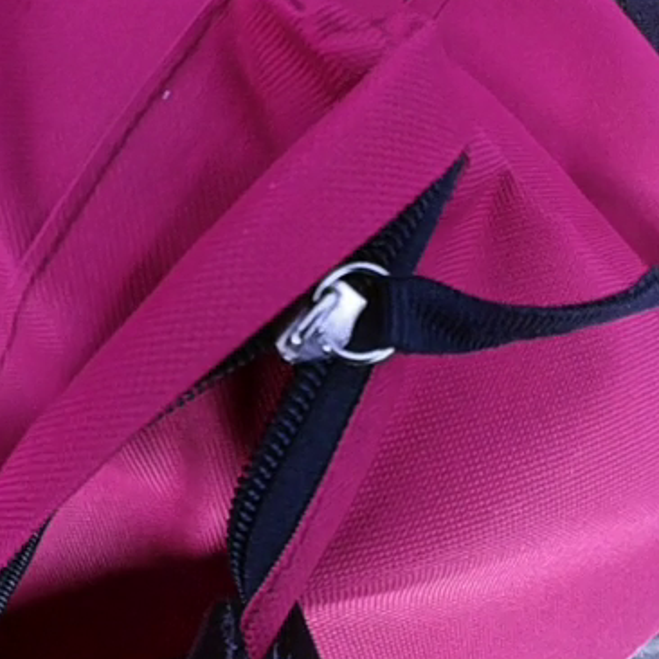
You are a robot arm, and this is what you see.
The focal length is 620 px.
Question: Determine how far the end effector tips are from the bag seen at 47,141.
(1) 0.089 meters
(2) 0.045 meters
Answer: (1)

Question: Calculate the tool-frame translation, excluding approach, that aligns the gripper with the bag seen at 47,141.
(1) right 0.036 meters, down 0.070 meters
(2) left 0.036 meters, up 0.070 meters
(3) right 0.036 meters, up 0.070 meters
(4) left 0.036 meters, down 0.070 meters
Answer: (2)

